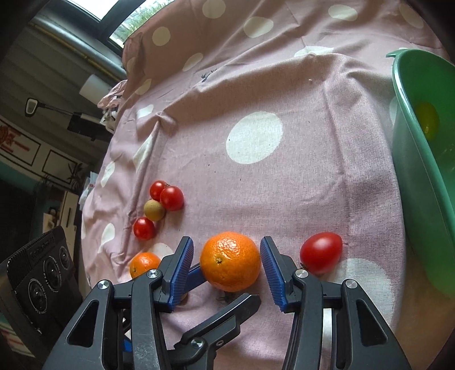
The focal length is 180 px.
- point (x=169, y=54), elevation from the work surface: 7 cm
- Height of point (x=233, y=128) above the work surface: 0 cm
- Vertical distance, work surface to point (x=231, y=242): 3 cm
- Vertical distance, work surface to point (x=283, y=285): 6 cm
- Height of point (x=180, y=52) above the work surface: 5 cm
